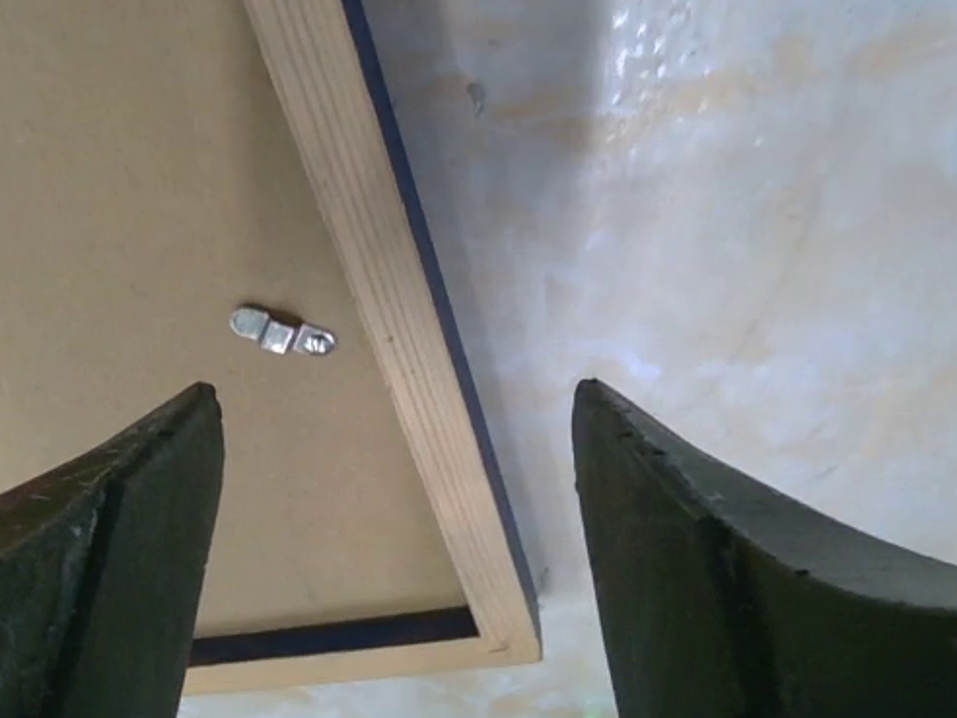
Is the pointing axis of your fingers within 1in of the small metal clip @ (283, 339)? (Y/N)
N
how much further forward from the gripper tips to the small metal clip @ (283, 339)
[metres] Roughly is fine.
About 0.03m along the axis.
